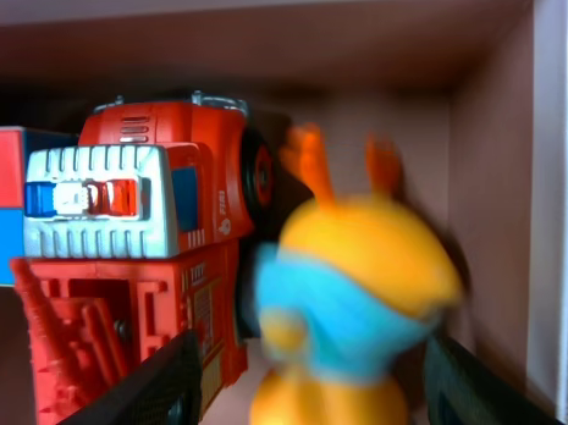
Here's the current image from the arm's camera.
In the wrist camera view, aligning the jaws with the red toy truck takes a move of 43 millimetres to the left and 30 millimetres up.
